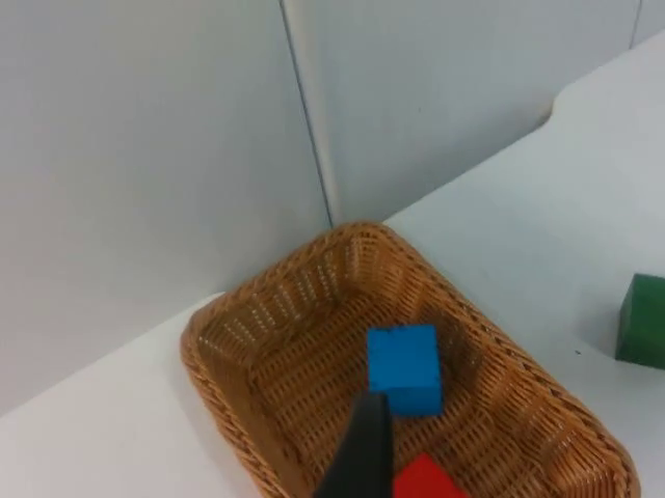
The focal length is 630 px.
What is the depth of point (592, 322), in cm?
52.0
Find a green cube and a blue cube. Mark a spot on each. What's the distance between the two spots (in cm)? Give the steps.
Green cube: at (644, 321), depth ~ 45.8 cm
Blue cube: at (404, 367), depth ~ 44.8 cm
Offset in the image plane ~ 17.5 cm
Depth offset = 45.8 - 44.8 = 1.0 cm
Total distance = sqrt(offset in the image plane**2 + depth offset**2) = sqrt(17.5**2 + 1.0**2) = 17.5 cm
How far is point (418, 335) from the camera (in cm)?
46.1
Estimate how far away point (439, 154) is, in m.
0.650
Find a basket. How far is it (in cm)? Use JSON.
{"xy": [261, 343], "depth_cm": 52.9}
